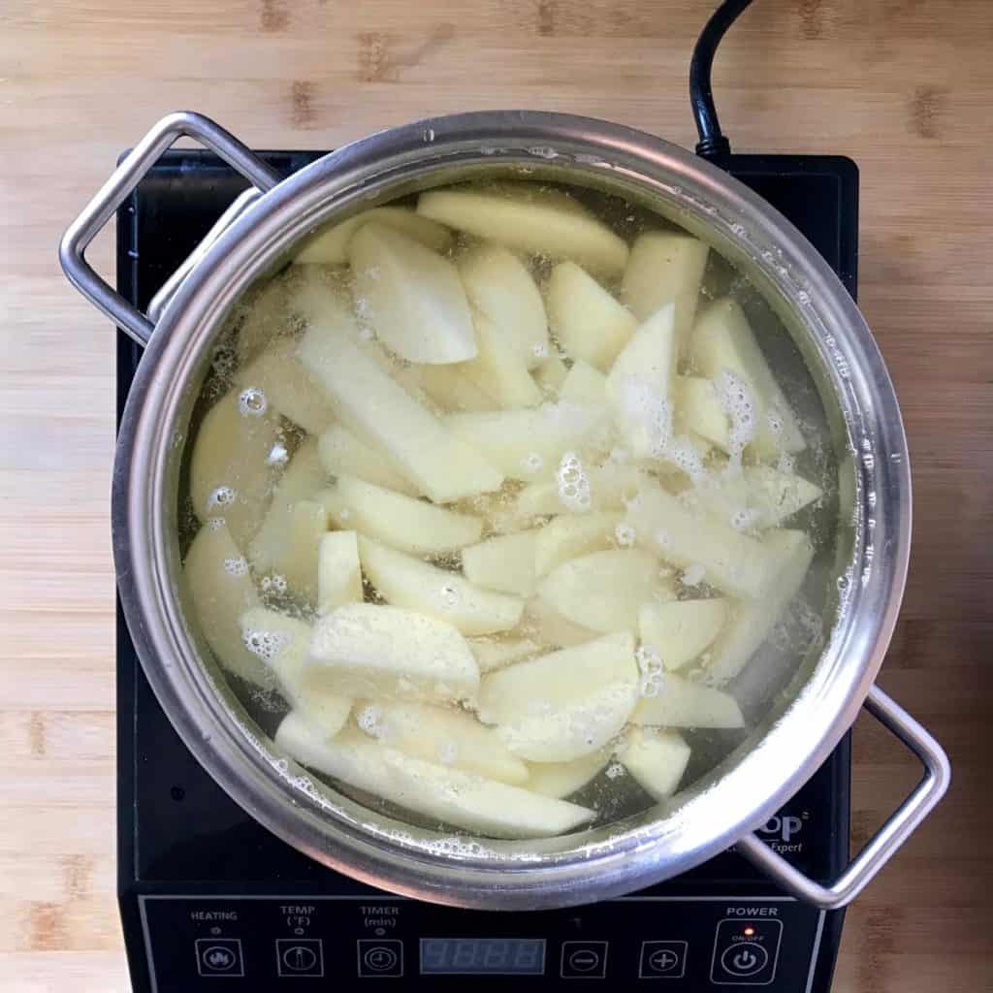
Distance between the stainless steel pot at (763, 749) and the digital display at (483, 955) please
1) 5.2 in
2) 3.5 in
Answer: 1) 5.2 in
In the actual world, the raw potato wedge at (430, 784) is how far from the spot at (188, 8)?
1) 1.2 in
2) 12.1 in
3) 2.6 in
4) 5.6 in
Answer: 2) 12.1 in
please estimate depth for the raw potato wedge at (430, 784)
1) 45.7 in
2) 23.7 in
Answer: 2) 23.7 in
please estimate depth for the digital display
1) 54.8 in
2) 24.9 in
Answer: 2) 24.9 in
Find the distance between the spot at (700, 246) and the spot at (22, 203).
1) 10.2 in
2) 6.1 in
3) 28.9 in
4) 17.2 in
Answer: 1) 10.2 in
